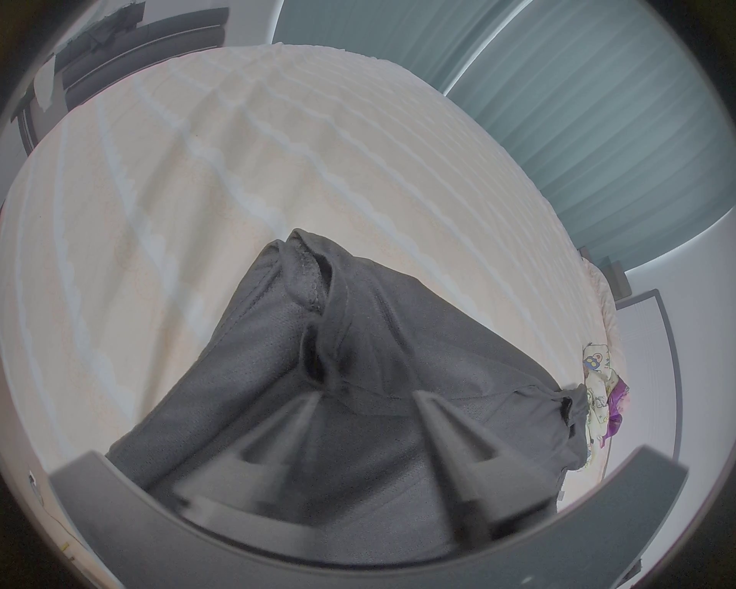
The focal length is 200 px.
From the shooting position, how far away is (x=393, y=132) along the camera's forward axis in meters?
0.25

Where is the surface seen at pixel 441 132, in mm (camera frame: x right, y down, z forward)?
(164, -358, 349)

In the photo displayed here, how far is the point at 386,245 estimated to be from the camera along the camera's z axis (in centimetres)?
16.4

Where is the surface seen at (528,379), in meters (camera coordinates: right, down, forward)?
(0.182, 0.096, 0.175)

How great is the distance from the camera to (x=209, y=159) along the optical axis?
0.12 m

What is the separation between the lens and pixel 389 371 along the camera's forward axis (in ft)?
0.40

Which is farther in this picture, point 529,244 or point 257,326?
point 529,244

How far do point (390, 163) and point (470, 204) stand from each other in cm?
13.9

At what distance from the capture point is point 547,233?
46.7 cm

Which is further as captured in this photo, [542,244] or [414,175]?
[542,244]

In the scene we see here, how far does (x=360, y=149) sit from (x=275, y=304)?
200mm

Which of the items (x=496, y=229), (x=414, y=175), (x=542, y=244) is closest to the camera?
(x=414, y=175)

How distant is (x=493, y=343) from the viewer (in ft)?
0.57

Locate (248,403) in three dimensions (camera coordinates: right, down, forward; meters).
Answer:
(-0.061, 0.056, 0.085)

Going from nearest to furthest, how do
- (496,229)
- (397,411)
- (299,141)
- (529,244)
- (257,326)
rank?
(257,326) < (397,411) < (299,141) < (496,229) < (529,244)

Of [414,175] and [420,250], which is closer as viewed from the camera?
[420,250]

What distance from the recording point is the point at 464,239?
0.719 ft

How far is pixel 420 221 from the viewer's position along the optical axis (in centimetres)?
19.4

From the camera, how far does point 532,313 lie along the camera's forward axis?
246 millimetres

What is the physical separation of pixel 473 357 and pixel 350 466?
12.7cm

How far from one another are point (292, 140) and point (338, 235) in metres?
0.12

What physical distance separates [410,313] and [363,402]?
0.224 feet

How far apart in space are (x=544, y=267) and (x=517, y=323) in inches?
9.50
